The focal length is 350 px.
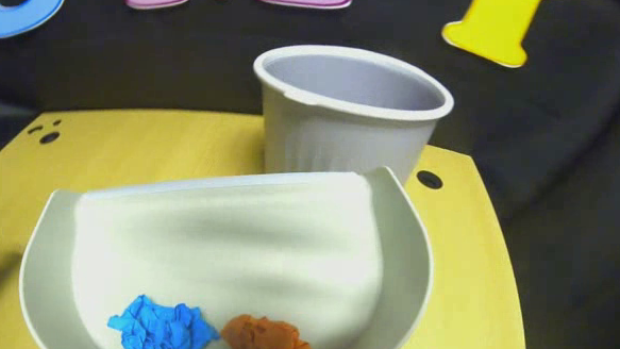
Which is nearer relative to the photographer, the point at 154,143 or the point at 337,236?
the point at 337,236

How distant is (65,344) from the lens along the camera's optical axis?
9.9cm

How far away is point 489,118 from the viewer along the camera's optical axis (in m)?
0.54

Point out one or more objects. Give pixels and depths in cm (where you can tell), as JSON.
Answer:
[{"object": "orange paper wad", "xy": [266, 345], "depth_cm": 13.8}, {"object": "white ribbed bin", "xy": [346, 119]}, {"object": "blue paper wad", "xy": [160, 337], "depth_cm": 13.2}, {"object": "pale grey dustpan", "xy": [223, 242], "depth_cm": 17.1}]

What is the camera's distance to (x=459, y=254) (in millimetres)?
365

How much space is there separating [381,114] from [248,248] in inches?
6.23

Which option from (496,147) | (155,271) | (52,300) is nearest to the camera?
(52,300)

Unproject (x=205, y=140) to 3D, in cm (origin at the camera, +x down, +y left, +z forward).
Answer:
(-5.9, 14.6, 47.4)

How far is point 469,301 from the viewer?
0.32 meters

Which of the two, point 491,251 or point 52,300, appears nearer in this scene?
point 52,300

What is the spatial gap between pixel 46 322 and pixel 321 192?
0.521 feet

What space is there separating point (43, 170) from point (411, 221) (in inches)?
19.67

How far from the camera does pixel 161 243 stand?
0.545 feet

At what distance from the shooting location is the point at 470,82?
495 millimetres

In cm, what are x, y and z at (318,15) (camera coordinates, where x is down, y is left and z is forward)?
(-26.7, -2.9, 44.9)

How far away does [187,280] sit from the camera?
159 millimetres

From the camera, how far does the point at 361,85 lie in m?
0.41

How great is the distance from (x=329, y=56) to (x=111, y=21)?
35.3 cm
